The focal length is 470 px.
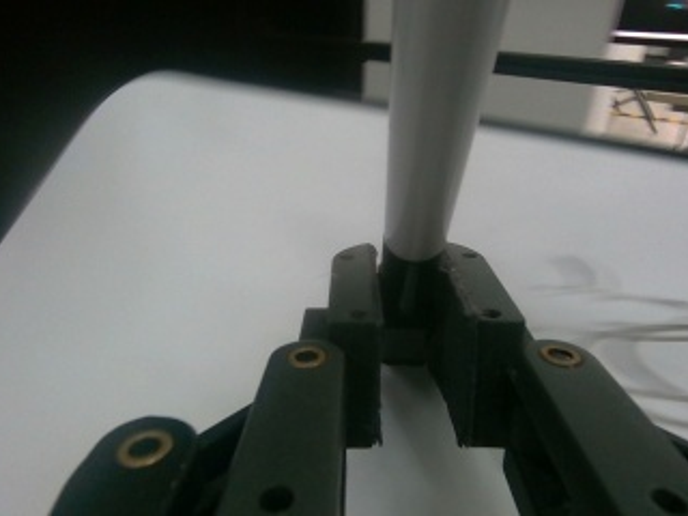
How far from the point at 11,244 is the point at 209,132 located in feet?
0.315

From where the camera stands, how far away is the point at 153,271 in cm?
15.9

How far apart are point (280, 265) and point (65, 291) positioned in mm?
88

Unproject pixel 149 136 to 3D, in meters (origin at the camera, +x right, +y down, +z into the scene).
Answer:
(-0.078, -0.049, 0.190)

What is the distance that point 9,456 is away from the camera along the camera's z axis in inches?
5.87

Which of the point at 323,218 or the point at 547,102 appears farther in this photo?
the point at 547,102

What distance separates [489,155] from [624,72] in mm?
855

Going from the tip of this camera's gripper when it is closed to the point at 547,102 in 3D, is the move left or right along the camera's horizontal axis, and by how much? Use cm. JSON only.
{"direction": "right", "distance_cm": 59.9}

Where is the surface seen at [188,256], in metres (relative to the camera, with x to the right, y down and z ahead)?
(-0.051, 0.000, 0.156)

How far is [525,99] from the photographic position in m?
1.398

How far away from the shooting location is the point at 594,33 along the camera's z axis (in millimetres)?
1236

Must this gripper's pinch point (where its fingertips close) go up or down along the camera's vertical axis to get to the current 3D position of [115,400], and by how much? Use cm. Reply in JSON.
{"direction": "down", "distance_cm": 3.7}

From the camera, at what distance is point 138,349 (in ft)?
0.485

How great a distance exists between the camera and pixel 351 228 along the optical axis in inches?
5.41

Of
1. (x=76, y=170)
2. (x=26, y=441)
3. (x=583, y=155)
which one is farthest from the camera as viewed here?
(x=76, y=170)

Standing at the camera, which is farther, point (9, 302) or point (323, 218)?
point (9, 302)

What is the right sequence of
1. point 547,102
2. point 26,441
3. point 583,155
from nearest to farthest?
point 583,155, point 26,441, point 547,102

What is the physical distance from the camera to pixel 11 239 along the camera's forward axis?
0.642 feet

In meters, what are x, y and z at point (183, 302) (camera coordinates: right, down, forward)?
(-0.050, 0.014, 0.149)

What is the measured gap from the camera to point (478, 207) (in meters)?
0.132

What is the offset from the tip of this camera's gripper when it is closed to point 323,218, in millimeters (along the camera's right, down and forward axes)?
(-19, -18, 30)

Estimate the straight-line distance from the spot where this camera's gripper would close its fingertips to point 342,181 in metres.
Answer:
0.047

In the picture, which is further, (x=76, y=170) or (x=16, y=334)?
(x=76, y=170)

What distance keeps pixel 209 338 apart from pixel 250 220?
0.129 feet

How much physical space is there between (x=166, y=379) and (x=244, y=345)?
0.087ft

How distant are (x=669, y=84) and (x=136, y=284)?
922 mm

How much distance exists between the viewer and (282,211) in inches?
5.87
